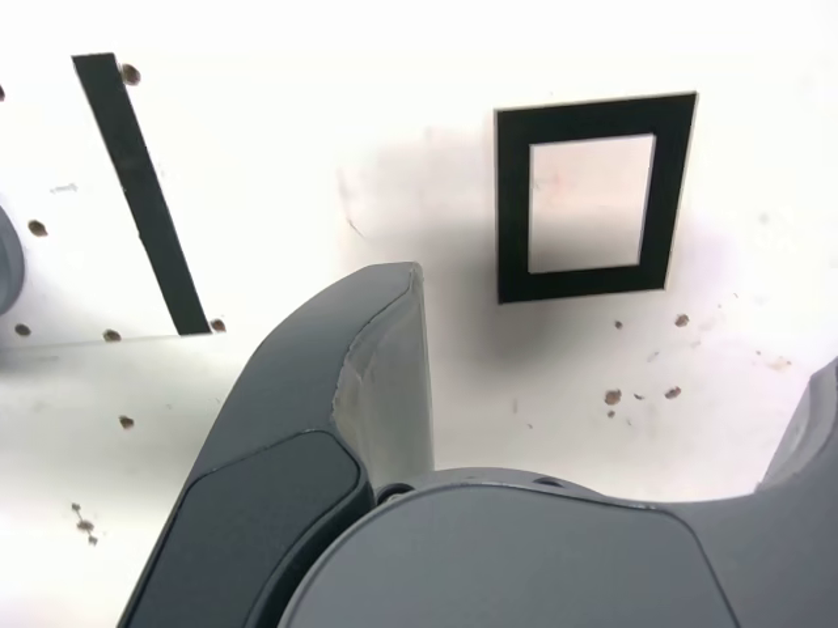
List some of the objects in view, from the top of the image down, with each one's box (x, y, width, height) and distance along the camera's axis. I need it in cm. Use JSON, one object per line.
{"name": "black strip", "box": [73, 54, 137, 281], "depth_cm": 24.3}
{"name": "black square frame", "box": [495, 93, 202, 211], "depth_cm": 24.7}

